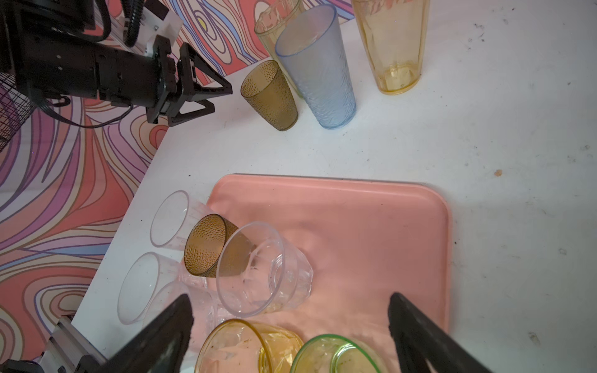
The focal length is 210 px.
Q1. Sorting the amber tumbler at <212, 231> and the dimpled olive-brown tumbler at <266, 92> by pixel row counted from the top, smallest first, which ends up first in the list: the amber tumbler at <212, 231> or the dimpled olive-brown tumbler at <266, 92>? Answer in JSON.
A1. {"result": "the dimpled olive-brown tumbler"}

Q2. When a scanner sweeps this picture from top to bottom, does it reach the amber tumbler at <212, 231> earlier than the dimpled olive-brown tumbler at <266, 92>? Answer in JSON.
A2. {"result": "no"}

